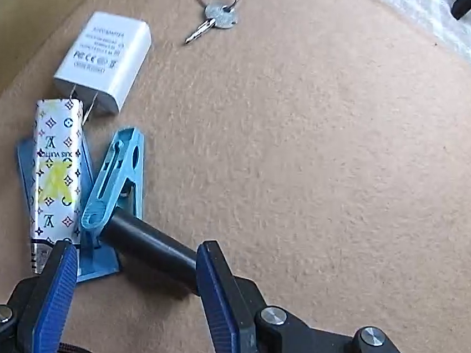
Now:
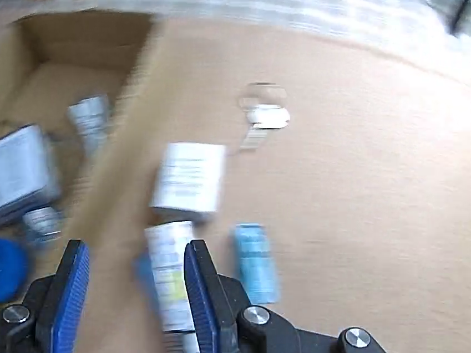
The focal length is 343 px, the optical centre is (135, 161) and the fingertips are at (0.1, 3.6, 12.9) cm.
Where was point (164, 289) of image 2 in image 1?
[42, 182]
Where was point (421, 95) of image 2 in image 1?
[409, 54]
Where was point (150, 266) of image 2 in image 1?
[33, 152]
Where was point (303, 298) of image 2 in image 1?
[222, 238]
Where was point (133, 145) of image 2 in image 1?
[47, 8]
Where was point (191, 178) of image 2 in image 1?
[103, 52]
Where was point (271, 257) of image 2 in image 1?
[189, 174]
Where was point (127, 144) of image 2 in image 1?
out of view
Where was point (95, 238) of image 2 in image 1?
out of view
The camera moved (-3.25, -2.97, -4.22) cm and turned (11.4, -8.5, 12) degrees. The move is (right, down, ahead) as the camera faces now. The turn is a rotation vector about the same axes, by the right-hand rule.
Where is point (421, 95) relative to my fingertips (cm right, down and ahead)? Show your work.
Same point in image 1: (409, 54)
Lens distortion: too large to triangulate
Estimated depth ≈ 20.6 cm
Right of the camera ≈ 23.7 cm
Down from the camera ≈ -5.5 cm
From the fingertips = (right, down, depth) - fingertips = (23.7, -5.5, 20.6) - (0.1, 3.6, 12.9) = (23.6, -9.1, 7.7) cm
Between the fingers? no
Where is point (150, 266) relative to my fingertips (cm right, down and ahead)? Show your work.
Same point in image 1: (33, 152)
Lens distortion: small
With the camera's turn undone = (33, 152) rotated by (-11.4, 8.5, -12) degrees = (92, 236)
Shift in x = 92 - 150 = -58 px
Pixels from centre = 92 - 135 = -43 px
Depth = (focal length · move right - pixels from centre · move ahead) / shift = (343 · (-3.25) - (-43) · (-4.22)) / (-58) = (-1114.75 - 181.46) / (-58) = -1296.21 / (-58) = 22.3 cm
Right of the camera ≈ 1.0 cm
Down from the camera ≈ 7.0 cm
From the fingertips = (right, down, depth) - fingertips = (1.0, 7.0, 22.3) - (0.1, 3.6, 12.9) = (0.9, 3.4, 9.4) cm
Between the fingers? no
